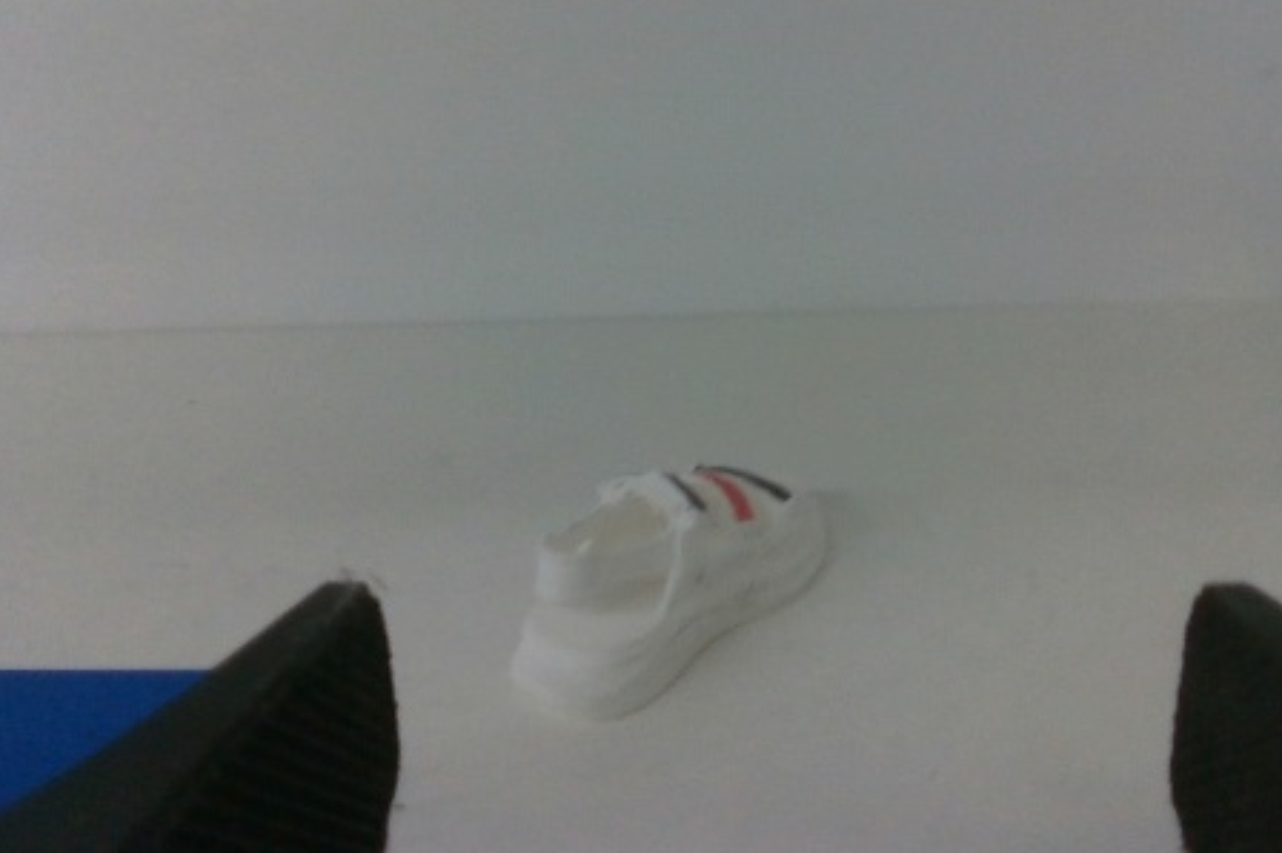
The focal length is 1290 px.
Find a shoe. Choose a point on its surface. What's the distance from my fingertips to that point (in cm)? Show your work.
Where the fingertips would meet: pixel (788, 680), depth ≈ 11.9 cm
Shoe: pixel (665, 579), depth ≈ 42.4 cm
Forward = object depth - fingertip depth = 42.4 - 11.9 = 30.5 cm
Right of the fingertips ≈ -2.3 cm
Down from the fingertips ≈ 4.9 cm
Straight-line distance = √(forward² + right² + down²) = √(30.5² + (-2.3)² + 4.9²) = 31.0 cm
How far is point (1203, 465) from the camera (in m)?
0.510
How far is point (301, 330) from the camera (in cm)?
65.6
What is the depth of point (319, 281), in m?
0.677
